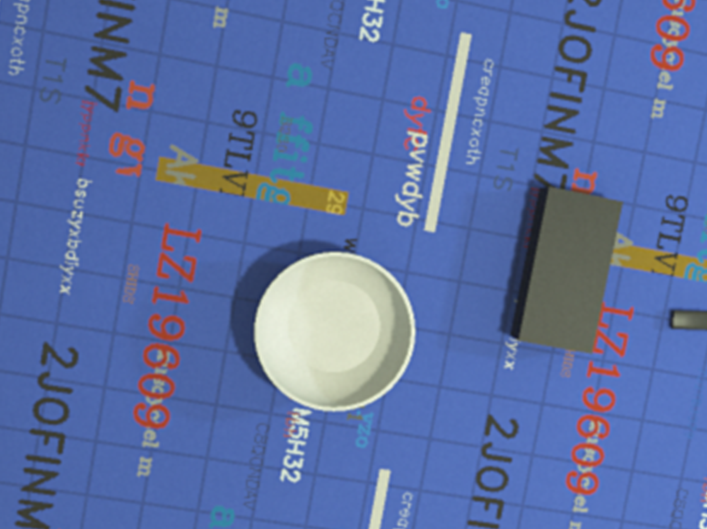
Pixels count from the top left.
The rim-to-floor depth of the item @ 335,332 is 25 millimeters.
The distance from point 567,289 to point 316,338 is 137 millimeters.
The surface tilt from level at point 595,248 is 0 degrees.
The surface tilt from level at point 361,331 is 0 degrees.
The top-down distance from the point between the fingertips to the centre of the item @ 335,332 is 9 millimeters.
